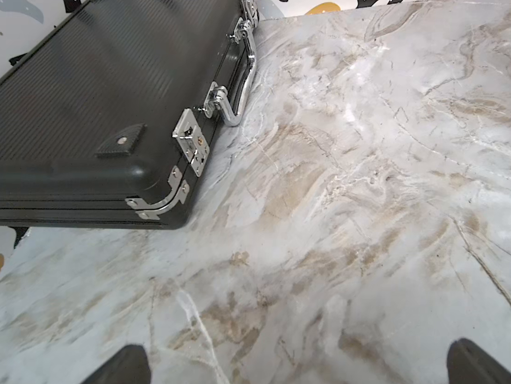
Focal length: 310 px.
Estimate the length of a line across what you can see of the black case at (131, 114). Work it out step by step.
Physical size ≈ 29.4 cm
Edges: (10, 225), (254, 2)
Size in the image = sqrt((254 - 10)^2 + (225 - 2)^2) = 331 px
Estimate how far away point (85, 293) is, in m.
0.21
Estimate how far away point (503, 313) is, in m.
0.16
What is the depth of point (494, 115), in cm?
24.7
